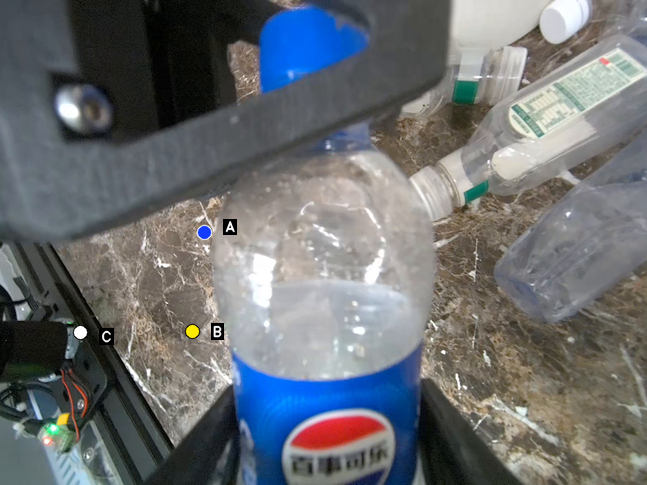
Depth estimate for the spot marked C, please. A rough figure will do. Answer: 35 cm
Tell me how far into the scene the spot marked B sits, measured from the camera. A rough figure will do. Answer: 30 cm
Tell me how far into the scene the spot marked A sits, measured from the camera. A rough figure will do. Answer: 34 cm
